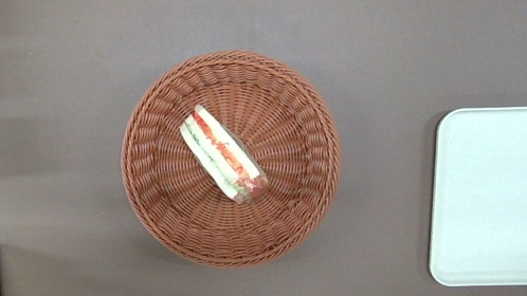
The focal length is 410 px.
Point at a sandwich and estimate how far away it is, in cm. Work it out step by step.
Location: (223, 152)
Opposite edges: (204, 168), (237, 141)
Apparent size = √((237 - 204)² + (168 - 141)²) = 43 px
True size ≈ 5.3 cm
Depth = focal length × true size / apparent size = 410 × 5.3 / 43 = 50.5 cm
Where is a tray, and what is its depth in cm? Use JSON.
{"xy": [493, 197], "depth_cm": 59.8}
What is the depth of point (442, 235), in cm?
61.0
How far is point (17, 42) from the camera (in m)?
0.589
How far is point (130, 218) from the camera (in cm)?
62.4
